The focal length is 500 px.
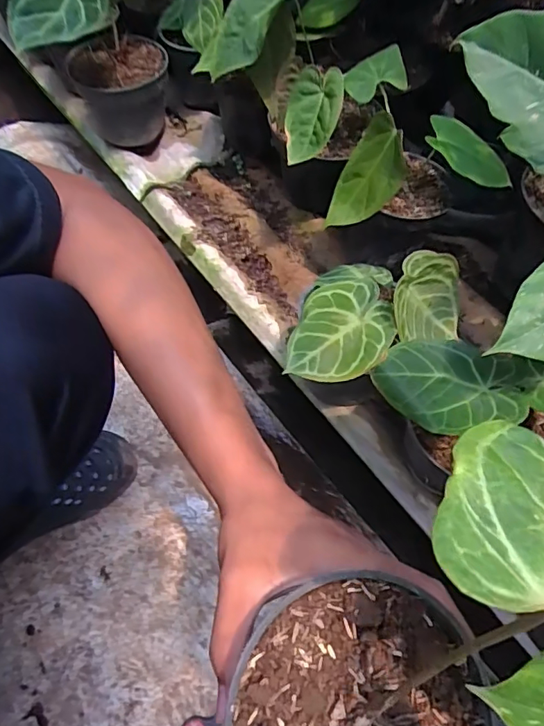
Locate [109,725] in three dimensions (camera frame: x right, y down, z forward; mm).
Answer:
(-183, 408, 565)

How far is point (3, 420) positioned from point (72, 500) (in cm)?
38.6

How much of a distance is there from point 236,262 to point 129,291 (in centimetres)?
33.4

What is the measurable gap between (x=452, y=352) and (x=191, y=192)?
0.50 m

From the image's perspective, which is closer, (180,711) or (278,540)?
(278,540)

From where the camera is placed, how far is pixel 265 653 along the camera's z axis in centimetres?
22.4

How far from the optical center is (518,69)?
0.32 m

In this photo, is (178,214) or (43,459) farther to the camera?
(178,214)

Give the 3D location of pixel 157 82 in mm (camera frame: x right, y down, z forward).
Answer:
(-152, -372, 664)

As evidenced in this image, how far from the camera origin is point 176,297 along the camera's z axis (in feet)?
1.13

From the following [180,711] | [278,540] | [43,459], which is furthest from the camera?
[180,711]

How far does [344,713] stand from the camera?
216mm

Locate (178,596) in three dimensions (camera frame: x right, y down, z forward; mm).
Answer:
(-116, 290, 623)

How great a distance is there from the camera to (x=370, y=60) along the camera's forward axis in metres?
0.56

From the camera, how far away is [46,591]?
62.7 centimetres

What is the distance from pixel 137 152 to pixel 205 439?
22.69 inches

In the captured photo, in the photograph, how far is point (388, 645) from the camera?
23.5 centimetres

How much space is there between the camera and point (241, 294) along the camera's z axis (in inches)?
24.44

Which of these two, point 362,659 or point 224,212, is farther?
point 224,212

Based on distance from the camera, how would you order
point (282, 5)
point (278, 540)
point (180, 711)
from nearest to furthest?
point (278, 540) < point (282, 5) < point (180, 711)

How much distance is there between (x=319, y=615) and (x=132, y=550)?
478 mm

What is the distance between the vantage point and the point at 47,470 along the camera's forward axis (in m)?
0.33

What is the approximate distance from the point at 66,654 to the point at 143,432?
0.29 m
